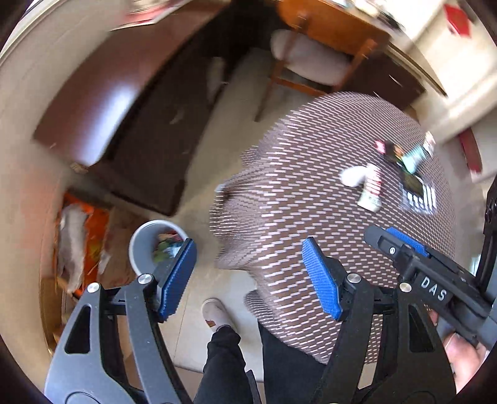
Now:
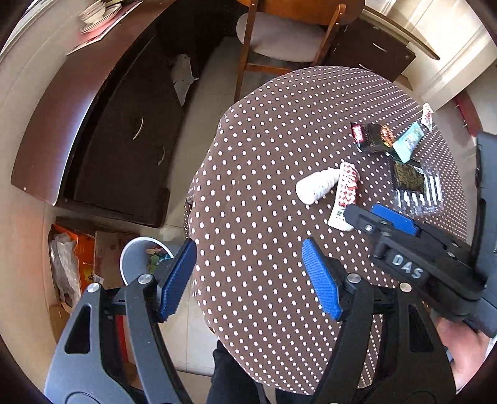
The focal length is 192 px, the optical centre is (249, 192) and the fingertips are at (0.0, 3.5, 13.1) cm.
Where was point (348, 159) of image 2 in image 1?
[373, 162]
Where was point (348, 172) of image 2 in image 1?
[374, 171]
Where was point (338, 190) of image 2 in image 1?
[366, 182]
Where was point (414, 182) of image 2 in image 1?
[415, 187]
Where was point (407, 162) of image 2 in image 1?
[412, 173]
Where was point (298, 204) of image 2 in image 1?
[340, 188]
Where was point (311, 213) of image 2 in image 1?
[347, 195]
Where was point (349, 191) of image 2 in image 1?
[375, 183]
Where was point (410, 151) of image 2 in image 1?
[415, 165]
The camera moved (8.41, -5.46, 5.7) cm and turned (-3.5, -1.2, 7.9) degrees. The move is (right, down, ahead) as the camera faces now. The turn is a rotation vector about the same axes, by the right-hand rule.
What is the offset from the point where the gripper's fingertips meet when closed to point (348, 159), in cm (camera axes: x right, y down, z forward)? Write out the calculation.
In image 1: (373, 162)
Lens distortion: too large to triangulate
Estimated depth: about 21.5 cm
Right of the camera: about 12.4 cm
Down from the camera: about -4.2 cm
Offset = (right, down, depth) - fingertips = (12.4, -4.2, 21.5) - (0.0, 3.5, 13.1) = (12.4, -7.7, 8.4) cm
Is that point where the fingertips would close? no
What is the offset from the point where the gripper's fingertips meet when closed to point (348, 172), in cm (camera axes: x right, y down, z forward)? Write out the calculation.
In image 1: (374, 171)
Lens distortion: too large to triangulate
Estimated depth: about 19.5 cm
Right of the camera: about 11.2 cm
Down from the camera: about -2.3 cm
Offset = (right, down, depth) - fingertips = (11.2, -2.3, 19.5) - (0.0, 3.5, 13.1) = (11.2, -5.8, 6.4) cm
Is that point where the fingertips would close? no
